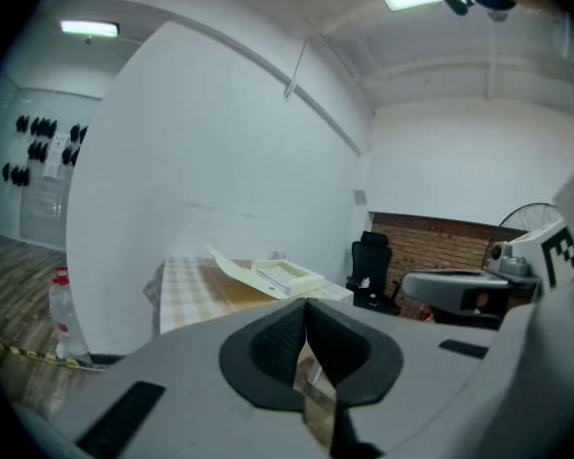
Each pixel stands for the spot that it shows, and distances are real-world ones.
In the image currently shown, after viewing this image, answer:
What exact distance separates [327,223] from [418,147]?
1465 mm

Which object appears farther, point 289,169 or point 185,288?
point 289,169

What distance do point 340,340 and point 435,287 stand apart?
0.11m

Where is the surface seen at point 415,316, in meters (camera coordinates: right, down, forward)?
(1.396, 0.982, 1.190)

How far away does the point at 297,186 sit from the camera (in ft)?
3.73

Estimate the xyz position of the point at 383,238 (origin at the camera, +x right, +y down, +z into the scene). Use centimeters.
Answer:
(114.3, 11.1, 158.3)

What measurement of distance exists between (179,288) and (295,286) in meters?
0.42

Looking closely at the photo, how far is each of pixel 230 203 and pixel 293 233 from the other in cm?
53.7

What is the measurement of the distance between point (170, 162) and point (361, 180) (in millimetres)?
1939

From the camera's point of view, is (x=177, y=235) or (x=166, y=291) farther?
(x=177, y=235)

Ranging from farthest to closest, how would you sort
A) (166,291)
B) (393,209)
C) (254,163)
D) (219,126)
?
(393,209) > (254,163) > (219,126) > (166,291)

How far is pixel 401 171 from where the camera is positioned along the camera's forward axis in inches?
55.45

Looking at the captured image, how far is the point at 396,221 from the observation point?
1560 millimetres

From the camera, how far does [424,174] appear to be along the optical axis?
3.978ft

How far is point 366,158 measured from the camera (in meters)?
1.73

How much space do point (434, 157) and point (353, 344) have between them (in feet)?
6.87

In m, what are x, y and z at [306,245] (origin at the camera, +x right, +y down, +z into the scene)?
(0.168, 0.140, 1.294)

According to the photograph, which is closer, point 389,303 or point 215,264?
point 215,264

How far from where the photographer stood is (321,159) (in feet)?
4.14

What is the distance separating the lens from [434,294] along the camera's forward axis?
92 millimetres

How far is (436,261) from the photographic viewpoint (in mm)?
1157

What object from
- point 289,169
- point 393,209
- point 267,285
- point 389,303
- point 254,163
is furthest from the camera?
point 393,209

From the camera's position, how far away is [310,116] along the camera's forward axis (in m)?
1.10
